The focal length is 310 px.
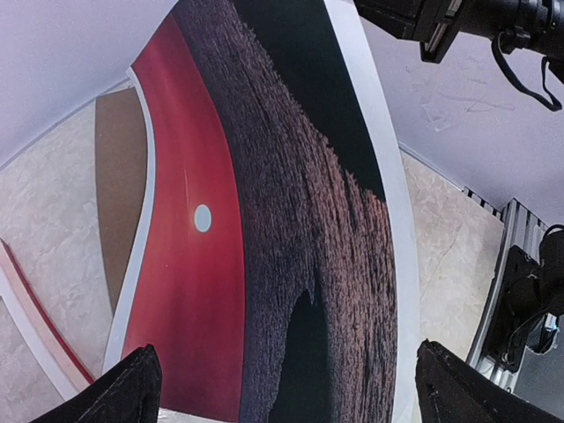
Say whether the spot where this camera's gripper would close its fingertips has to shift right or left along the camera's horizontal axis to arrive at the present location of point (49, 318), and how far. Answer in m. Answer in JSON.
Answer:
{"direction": "left", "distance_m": 0.266}

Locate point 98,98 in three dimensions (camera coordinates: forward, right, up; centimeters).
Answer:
(46.9, -33.4, 20.5)

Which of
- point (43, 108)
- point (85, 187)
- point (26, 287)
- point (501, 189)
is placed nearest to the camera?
point (26, 287)

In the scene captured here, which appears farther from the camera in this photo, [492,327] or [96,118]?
[96,118]

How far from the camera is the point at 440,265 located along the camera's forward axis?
37.5 centimetres

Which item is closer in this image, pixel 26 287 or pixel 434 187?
pixel 26 287

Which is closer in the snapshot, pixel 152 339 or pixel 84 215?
pixel 152 339

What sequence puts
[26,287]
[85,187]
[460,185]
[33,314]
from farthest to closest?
[460,185] > [85,187] > [26,287] > [33,314]

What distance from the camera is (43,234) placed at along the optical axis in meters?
0.322

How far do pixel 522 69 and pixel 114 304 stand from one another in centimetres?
62.1

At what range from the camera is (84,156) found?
39.8cm

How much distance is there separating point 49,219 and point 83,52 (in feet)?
0.983

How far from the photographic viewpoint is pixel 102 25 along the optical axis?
41.0 cm

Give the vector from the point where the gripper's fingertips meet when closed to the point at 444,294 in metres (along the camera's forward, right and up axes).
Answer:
(0.258, 0.205, -0.055)

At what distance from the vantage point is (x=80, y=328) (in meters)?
0.273

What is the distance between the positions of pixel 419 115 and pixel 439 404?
20.71 inches

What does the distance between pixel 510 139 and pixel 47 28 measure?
770mm

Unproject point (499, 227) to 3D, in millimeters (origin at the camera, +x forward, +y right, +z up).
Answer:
(427, 356, -26)

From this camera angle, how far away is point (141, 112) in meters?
0.457

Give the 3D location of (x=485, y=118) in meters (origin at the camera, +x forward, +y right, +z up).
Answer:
(0.423, 0.333, 0.154)

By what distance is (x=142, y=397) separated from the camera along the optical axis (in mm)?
80

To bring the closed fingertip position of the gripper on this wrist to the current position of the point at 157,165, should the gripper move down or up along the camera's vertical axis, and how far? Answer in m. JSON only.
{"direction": "up", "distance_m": 0.113}

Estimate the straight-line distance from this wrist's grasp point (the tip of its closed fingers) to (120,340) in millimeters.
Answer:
263

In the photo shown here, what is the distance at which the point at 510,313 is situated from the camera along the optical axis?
0.329 m

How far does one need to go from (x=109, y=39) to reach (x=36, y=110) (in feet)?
0.597

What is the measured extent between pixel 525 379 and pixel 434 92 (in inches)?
18.33

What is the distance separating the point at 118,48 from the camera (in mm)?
470
